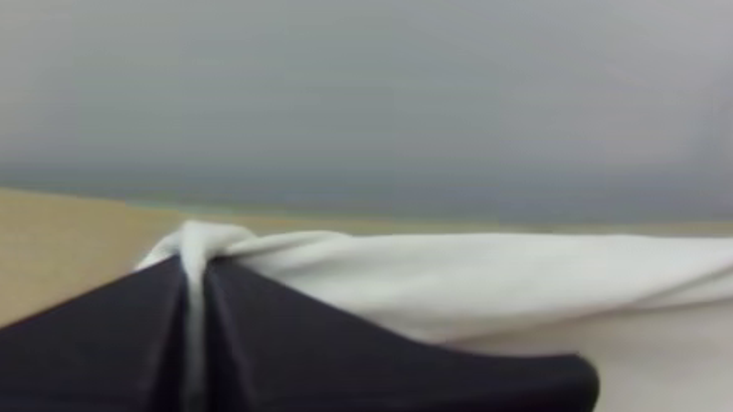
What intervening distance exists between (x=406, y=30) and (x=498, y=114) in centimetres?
11.4

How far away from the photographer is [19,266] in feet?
1.057

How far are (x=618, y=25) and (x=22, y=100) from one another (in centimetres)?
48.5

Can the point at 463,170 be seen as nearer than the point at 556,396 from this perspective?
No

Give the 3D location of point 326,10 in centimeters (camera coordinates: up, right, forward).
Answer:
(13.3, -2.4, 38.0)

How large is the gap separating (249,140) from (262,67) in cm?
6.1

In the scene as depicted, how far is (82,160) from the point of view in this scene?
39.9 centimetres

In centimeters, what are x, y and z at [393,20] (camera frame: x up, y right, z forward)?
(12.9, 2.3, 39.6)

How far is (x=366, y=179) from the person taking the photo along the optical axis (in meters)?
0.471

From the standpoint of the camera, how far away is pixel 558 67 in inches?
17.96

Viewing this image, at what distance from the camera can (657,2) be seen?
441 mm

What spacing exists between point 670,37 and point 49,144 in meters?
0.544

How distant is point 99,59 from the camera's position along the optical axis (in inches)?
14.06

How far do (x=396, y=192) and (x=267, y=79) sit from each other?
15.1cm

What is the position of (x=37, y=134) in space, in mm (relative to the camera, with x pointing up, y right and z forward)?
(50, -244, 377)

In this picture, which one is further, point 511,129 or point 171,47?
point 511,129

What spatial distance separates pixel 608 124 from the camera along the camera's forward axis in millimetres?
506

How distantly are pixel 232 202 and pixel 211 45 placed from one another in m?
0.133

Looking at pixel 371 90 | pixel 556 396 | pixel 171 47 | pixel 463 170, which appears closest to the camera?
pixel 556 396

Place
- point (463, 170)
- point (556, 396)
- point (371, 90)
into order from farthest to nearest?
point (463, 170) > point (371, 90) > point (556, 396)

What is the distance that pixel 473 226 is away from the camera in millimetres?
481

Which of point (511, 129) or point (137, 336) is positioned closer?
point (137, 336)

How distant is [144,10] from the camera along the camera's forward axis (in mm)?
346
